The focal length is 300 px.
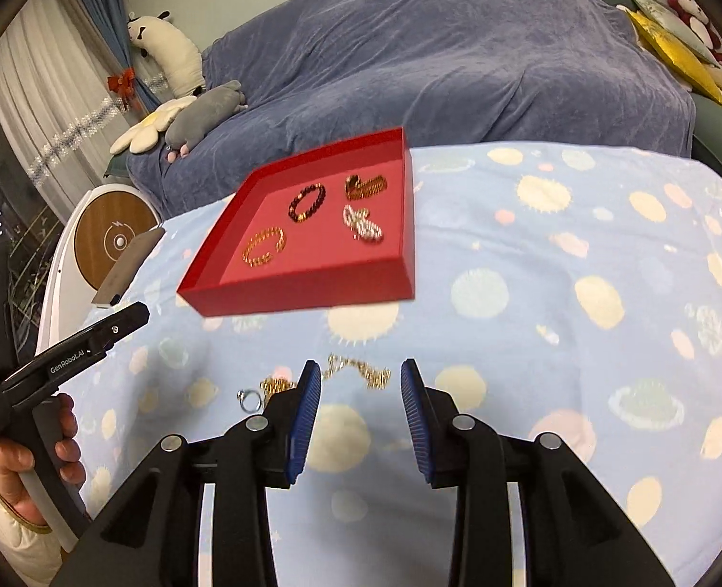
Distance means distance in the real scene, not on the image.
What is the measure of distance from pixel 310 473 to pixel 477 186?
315 mm

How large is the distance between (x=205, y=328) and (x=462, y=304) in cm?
26.6

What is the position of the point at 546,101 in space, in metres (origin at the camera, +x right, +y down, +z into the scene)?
(0.493, -0.505, 0.539)

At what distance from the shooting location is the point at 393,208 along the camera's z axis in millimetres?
311

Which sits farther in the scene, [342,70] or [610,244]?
[342,70]

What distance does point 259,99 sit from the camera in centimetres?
108.9

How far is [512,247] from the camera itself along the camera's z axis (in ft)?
0.760

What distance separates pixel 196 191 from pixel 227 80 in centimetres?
73.8

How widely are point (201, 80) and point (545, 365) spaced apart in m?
2.012

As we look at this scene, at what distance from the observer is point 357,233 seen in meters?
0.304

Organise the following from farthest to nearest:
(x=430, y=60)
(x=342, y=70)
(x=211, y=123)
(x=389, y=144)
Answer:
(x=211, y=123), (x=342, y=70), (x=430, y=60), (x=389, y=144)

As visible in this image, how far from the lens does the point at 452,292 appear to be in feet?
0.745

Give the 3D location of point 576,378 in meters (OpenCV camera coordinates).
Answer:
(0.143, 0.056, 0.151)

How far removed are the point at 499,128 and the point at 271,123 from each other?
700 millimetres

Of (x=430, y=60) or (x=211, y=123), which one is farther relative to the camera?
(x=211, y=123)

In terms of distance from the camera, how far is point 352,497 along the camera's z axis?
0.154 m

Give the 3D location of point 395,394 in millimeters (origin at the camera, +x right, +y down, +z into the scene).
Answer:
(24, 69, 191)

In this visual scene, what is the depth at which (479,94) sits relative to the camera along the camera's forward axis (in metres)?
0.594

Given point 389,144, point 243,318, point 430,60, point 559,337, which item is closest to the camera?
point 559,337

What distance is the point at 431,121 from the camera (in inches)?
26.56

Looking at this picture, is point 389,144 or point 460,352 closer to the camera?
point 460,352

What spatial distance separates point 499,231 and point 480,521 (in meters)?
0.250

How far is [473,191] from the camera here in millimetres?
290
